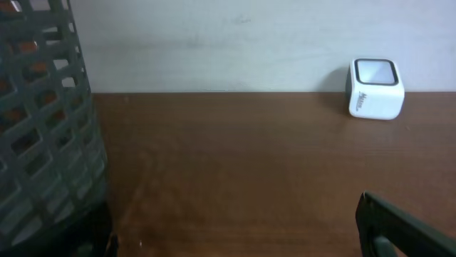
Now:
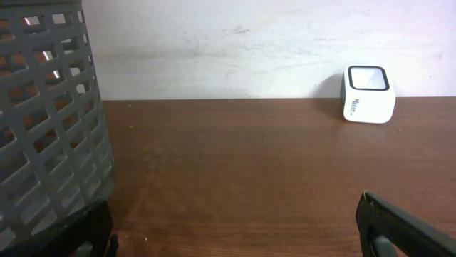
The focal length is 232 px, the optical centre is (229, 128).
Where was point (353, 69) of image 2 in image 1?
[360, 62]
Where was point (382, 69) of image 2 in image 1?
[391, 63]
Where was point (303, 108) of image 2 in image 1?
[306, 102]
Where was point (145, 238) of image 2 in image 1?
[140, 243]
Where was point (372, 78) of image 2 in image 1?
[380, 72]
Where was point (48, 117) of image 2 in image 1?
[28, 116]
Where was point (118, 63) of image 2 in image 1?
[114, 54]
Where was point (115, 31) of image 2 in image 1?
[110, 20]
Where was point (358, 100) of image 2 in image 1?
[364, 95]
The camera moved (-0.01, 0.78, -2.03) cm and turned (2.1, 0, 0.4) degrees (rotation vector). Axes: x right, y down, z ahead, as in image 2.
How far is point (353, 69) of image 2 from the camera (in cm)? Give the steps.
In image 1: (360, 62)
Lens distortion: small
Corrected for the turn = (360, 62) rotated by (-2.1, 0, -0.4) degrees = (358, 70)
Parallax in x = 358 - 353 = 5 px, too small to triangulate
Estimated depth ≈ 51.7 cm
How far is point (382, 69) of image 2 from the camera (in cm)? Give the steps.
In image 1: (391, 63)
Lens distortion: small
Corrected for the turn = (391, 63) rotated by (-2.1, 0, -0.4) degrees = (389, 71)
Parallax in x = 389 - 382 = 7 px, too small to triangulate
Estimated depth ≈ 50.4 cm
